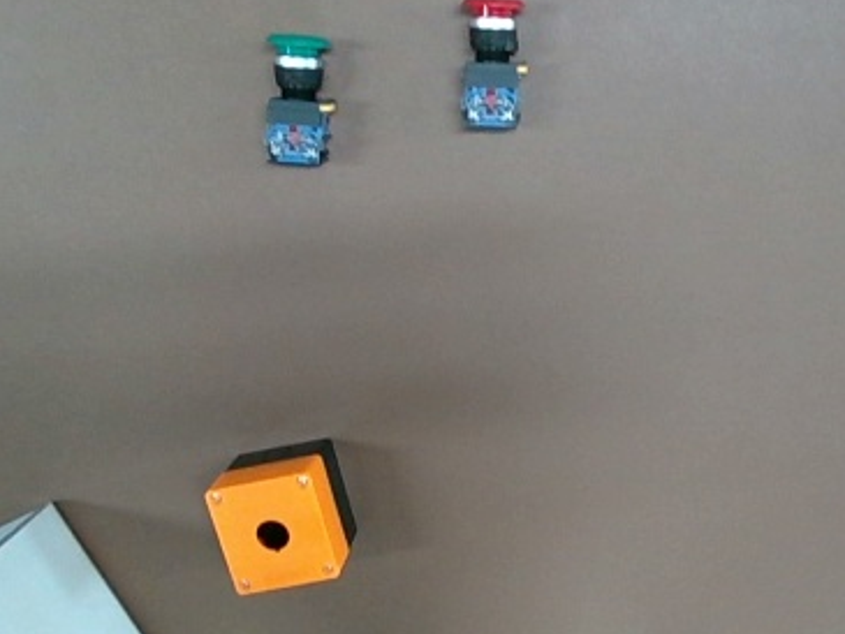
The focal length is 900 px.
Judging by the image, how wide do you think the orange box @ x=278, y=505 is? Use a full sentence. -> Measured across, the orange box @ x=278, y=505 comes to 9.0 cm.
